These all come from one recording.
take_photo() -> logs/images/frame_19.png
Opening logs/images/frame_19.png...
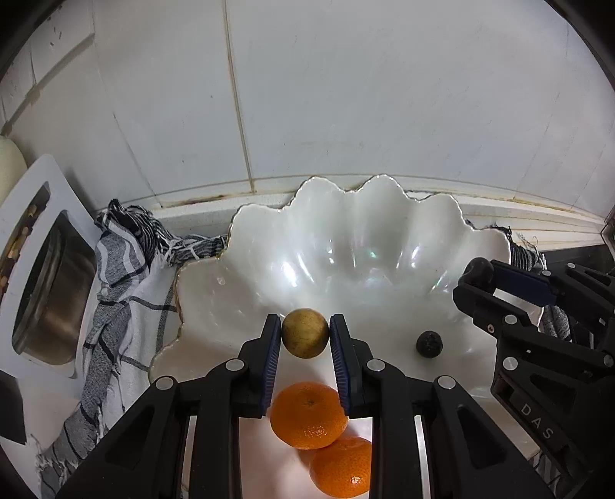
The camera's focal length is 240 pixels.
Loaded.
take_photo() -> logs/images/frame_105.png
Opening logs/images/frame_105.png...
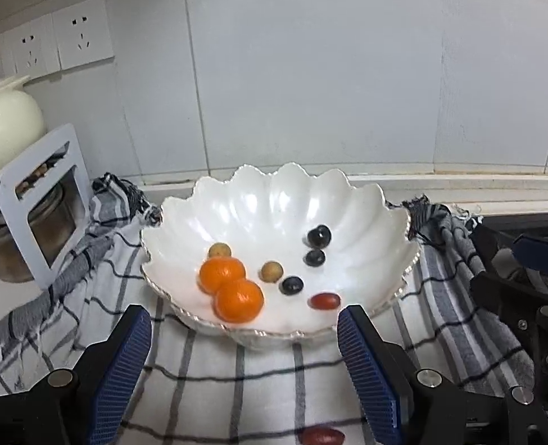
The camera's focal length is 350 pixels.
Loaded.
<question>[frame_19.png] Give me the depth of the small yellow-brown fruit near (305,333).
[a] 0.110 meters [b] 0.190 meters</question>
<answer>[a]</answer>
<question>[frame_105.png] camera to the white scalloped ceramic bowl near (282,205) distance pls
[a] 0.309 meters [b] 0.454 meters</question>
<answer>[b]</answer>
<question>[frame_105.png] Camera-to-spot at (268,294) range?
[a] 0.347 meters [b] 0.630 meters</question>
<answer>[a]</answer>
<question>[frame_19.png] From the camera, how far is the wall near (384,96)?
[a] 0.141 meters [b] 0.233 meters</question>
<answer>[a]</answer>
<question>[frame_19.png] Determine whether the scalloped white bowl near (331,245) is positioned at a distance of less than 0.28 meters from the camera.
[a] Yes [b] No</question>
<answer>[a]</answer>
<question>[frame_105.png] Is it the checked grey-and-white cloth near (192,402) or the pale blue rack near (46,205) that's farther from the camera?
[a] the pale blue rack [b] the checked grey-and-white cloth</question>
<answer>[a]</answer>
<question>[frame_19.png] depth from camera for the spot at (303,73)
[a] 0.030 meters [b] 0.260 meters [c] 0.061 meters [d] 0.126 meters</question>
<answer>[d]</answer>
